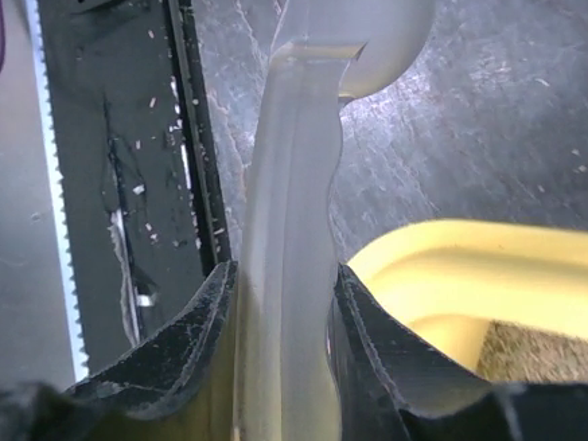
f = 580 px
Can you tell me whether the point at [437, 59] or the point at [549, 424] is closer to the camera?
The point at [549, 424].

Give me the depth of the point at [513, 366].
31.2 cm.

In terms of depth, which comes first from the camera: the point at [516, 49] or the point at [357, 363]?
The point at [357, 363].

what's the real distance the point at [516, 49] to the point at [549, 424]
32.8 cm.

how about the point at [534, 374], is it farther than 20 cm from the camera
Yes.

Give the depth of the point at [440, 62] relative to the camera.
33.9 cm.

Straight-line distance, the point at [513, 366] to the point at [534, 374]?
1.1 cm.

